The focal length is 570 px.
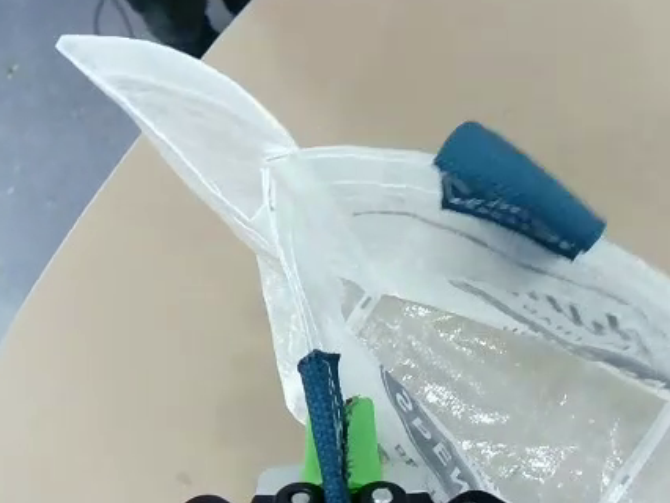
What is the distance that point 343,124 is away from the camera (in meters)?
0.376

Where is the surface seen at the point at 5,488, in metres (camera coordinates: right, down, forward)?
(-0.278, 0.196, 0.396)

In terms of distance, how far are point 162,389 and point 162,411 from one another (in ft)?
0.053

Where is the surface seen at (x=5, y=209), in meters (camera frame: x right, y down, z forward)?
(-0.899, -0.116, 1.383)

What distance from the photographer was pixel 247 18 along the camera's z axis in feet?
1.273

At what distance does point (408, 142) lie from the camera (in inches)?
14.63

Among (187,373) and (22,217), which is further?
(22,217)

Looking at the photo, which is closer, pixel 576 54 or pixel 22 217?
pixel 576 54

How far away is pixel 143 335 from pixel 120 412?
0.062 metres

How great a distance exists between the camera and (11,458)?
39.7 centimetres

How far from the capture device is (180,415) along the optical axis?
38.2cm

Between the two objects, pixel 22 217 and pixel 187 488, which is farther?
pixel 22 217

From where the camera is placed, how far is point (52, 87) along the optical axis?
1.391 metres

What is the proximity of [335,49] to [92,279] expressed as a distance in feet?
0.789

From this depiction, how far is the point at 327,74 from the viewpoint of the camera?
1.244ft

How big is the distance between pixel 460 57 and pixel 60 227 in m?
1.260

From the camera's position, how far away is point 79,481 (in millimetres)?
388
